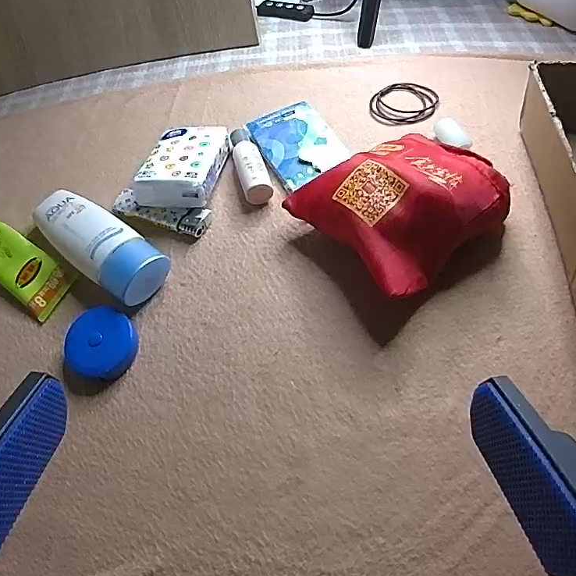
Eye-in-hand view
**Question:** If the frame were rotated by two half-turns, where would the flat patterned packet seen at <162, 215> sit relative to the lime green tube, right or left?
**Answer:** right

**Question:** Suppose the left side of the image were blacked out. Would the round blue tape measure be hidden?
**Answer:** yes

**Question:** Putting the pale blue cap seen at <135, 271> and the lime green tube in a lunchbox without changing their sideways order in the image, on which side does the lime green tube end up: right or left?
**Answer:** left

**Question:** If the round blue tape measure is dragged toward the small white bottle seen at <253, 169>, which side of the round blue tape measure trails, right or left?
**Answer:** left

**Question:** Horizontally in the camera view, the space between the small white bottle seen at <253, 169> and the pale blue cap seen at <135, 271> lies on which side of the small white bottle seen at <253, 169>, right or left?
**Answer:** left

